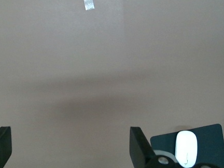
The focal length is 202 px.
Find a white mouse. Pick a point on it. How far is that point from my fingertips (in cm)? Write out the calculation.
Where the fingertips would meet: at (70, 131), depth ≈ 16.4 cm
White mouse: at (185, 148), depth ≈ 55.6 cm
Forward = object depth - fingertip depth = 55.6 - 16.4 = 39.2 cm
Right of the fingertips ≈ 29.6 cm
Down from the fingertips ≈ 19.7 cm
Total distance = sqrt(forward^2 + right^2 + down^2) = sqrt(39.2^2 + 29.6^2 + 19.7^2) = 52.9 cm
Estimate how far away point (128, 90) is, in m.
0.574
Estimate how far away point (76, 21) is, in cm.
56.1
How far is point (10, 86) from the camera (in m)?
0.586
